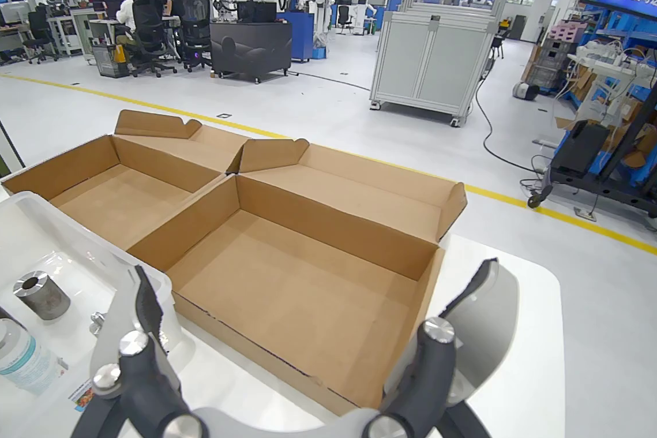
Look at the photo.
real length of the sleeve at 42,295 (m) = 0.063
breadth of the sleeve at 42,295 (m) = 0.038
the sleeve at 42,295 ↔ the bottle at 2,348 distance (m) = 0.105
